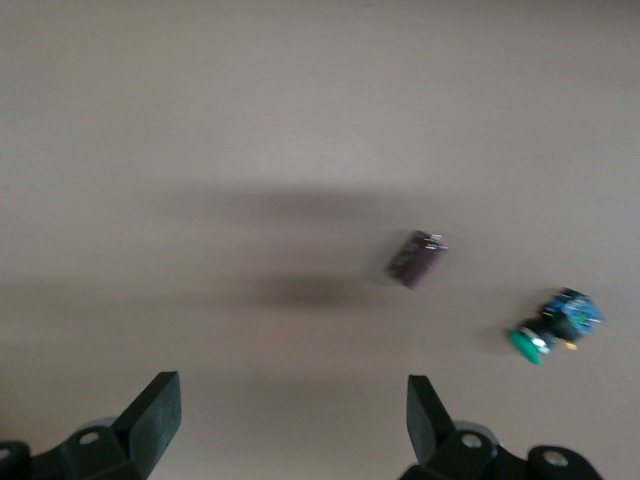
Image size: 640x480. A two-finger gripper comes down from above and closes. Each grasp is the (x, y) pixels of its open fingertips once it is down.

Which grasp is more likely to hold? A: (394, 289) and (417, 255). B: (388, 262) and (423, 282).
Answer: B

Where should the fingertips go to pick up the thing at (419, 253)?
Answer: [[397, 244], [434, 271]]

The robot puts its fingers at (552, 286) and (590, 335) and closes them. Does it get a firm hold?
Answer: Yes

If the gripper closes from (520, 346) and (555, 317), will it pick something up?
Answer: No

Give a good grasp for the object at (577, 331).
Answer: [[538, 292], [591, 351]]

